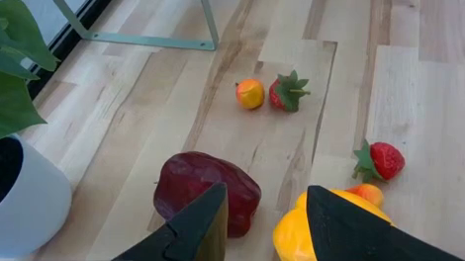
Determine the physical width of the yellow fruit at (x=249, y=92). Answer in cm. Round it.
roughly 3cm
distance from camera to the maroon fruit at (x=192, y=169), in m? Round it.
The camera is 0.24m from the maroon fruit at (x=192, y=169).
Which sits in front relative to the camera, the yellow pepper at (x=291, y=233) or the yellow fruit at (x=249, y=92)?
The yellow pepper, by the look of it.
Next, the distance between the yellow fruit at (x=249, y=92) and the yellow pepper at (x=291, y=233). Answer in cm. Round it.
Just about 16cm.
